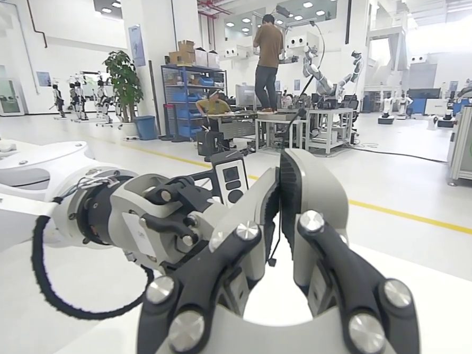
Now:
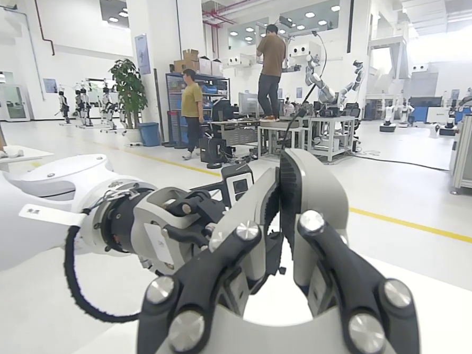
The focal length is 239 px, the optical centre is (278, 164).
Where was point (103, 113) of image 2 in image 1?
[98, 107]
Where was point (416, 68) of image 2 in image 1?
[415, 59]
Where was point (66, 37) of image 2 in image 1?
[58, 29]
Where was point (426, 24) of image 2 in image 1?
[425, 14]
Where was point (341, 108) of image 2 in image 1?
[339, 100]
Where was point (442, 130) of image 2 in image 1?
[440, 121]
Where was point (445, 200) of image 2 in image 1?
[443, 191]
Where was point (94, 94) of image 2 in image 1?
[88, 87]
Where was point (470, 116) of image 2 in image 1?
[468, 107]
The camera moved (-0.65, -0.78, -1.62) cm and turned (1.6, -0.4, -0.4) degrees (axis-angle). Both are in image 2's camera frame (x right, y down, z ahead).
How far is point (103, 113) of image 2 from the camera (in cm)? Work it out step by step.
Same point in image 1: (98, 107)
Lens distortion: small
Corrected for the turn = (98, 107) rotated by (-1.6, 0.4, 0.4) degrees = (102, 113)
Shift in x = 102 - 103 = -1 px, too small to triangulate
Depth by eye ≈ 622.6 cm
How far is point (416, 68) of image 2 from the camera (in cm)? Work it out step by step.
Same point in image 1: (415, 59)
Lens distortion: small
Corrected for the turn = (415, 59) rotated by (-1.6, 0.4, 0.4) degrees = (416, 67)
Shift in y = 67 - 68 = -1 px, too small to triangulate
Depth by eye ≈ 665.5 cm
